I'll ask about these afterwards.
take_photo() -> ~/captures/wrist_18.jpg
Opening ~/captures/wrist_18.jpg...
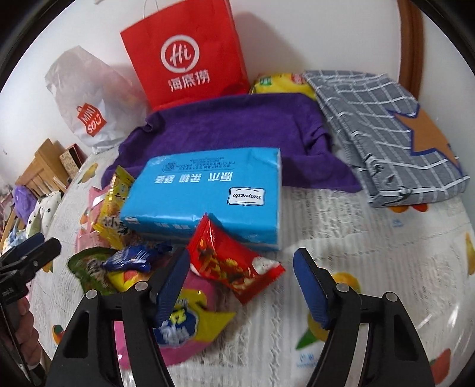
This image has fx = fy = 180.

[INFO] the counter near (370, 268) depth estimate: 0.13 m.
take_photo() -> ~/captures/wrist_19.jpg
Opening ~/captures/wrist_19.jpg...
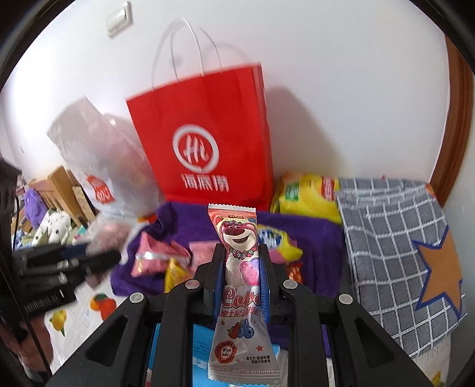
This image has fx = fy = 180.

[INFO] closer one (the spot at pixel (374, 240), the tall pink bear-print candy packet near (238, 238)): The tall pink bear-print candy packet near (238, 238).
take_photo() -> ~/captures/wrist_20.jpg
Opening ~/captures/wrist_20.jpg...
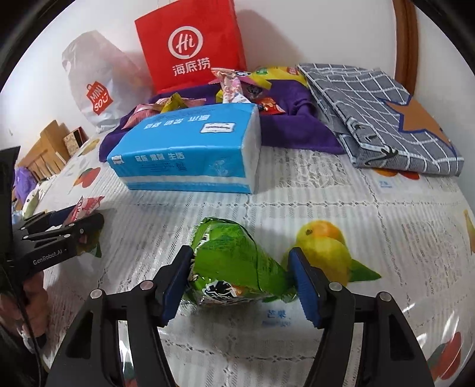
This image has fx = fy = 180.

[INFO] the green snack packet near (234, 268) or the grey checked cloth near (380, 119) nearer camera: The green snack packet.
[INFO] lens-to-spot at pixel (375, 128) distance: 0.16 m.
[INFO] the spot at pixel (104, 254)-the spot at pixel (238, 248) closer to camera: The spot at pixel (238, 248).
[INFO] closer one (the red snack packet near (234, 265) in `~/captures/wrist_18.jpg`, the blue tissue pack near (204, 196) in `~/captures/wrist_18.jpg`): The red snack packet.
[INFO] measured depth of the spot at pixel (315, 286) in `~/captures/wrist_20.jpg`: 0.07 m.
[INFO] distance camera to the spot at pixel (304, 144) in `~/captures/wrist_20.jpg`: 0.20 m.
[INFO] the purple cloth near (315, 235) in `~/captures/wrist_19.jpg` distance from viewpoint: 0.29 m.
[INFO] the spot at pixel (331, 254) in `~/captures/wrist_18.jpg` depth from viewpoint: 0.15 m.
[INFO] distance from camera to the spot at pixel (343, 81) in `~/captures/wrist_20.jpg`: 0.29 m.
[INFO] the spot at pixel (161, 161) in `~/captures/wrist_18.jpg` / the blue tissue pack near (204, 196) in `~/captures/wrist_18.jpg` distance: 0.08 m.
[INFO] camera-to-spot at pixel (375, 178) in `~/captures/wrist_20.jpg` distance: 0.16 m.
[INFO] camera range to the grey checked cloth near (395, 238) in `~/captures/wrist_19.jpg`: 0.23 m.
